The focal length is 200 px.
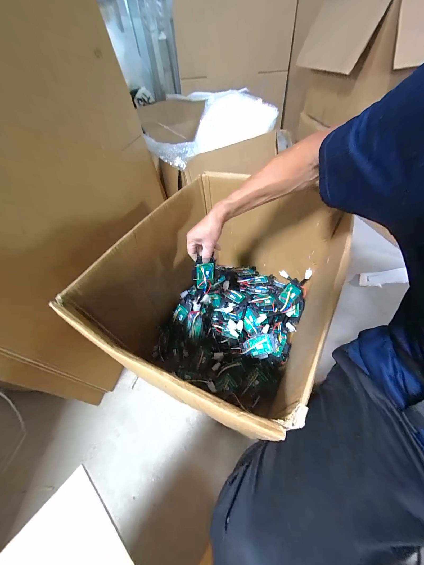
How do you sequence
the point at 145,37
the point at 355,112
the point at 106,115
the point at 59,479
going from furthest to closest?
1. the point at 145,37
2. the point at 355,112
3. the point at 106,115
4. the point at 59,479

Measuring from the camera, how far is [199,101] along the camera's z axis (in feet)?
4.19

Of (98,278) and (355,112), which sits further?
(355,112)

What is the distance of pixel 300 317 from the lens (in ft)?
2.39

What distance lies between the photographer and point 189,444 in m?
0.63

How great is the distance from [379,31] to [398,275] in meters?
0.92

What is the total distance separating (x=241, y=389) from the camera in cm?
61.1

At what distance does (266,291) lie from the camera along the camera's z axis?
758 mm

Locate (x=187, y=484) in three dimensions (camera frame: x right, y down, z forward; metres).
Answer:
(-0.069, 0.561, 0.562)

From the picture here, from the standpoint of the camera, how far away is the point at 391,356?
343 millimetres

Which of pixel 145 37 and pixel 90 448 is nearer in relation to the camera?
pixel 90 448

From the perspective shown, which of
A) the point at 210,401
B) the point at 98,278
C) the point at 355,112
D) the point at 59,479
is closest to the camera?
the point at 210,401

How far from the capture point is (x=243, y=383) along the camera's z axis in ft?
2.04

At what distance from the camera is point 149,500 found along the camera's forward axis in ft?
1.73

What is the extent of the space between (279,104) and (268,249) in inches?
80.56

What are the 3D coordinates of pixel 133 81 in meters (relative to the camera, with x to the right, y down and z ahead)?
(-0.656, -1.685, 1.698)

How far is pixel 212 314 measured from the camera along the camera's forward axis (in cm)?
76.9

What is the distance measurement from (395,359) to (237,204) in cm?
41.5

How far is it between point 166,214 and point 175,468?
730 millimetres

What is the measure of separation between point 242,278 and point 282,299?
0.539 feet

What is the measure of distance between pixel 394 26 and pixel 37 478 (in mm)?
1930

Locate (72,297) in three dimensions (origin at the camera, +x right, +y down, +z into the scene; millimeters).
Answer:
(-275, 31, 401)

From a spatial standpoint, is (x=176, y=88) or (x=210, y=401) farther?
(x=176, y=88)
